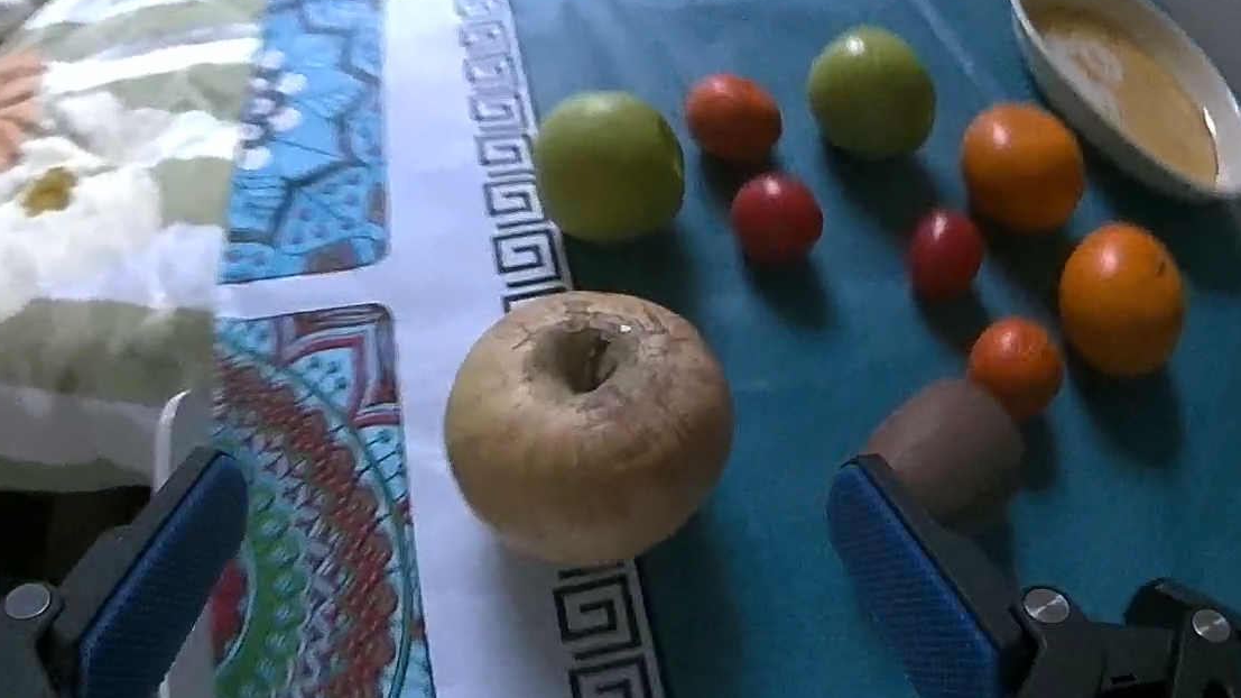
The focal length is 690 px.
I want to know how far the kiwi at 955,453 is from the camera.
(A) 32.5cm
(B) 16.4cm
(B) 16.4cm

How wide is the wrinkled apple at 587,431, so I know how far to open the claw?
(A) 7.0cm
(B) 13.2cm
(A) 7.0cm

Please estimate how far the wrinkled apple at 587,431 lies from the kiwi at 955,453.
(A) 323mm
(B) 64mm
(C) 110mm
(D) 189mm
(C) 110mm

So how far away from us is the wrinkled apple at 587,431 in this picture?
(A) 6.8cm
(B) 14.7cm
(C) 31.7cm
(B) 14.7cm

